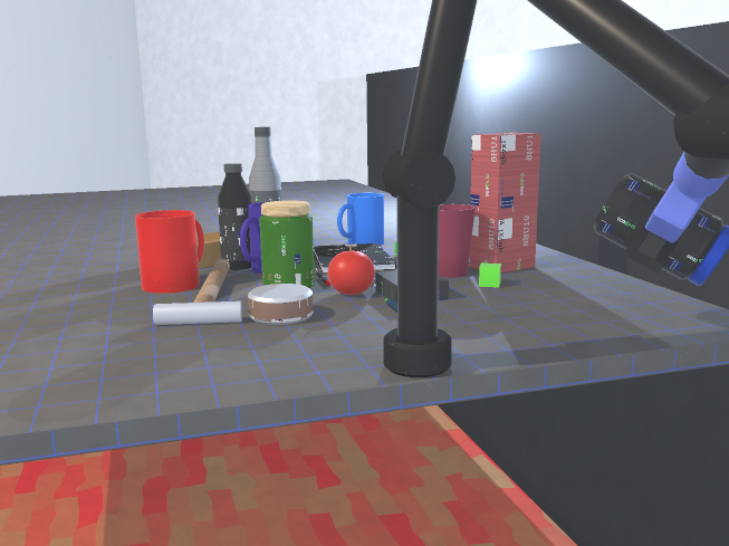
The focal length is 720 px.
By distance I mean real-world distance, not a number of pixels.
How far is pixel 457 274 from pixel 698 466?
0.48 meters

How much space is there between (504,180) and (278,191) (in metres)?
0.44

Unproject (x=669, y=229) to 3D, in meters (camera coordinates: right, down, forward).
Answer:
(0.275, -0.039, 0.655)

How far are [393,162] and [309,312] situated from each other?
28.6cm

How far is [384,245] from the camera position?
1.41 meters

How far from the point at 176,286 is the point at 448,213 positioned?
0.43 metres

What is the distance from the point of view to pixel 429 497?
1.68m

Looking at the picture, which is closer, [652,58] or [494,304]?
[652,58]

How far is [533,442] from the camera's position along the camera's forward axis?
163.9 cm

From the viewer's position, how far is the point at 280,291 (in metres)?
0.93

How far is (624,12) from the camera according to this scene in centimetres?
55.7

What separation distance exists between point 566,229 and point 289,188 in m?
1.17

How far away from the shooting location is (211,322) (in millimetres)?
915

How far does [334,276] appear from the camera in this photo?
1.02m

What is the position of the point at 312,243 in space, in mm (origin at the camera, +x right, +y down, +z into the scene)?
(-78, -43, 1059)

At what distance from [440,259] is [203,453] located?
106.6 centimetres

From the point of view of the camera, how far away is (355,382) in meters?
0.72

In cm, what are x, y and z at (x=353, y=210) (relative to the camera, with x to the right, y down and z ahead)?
(-2.2, -12.0, 138.5)

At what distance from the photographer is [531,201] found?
1169 millimetres
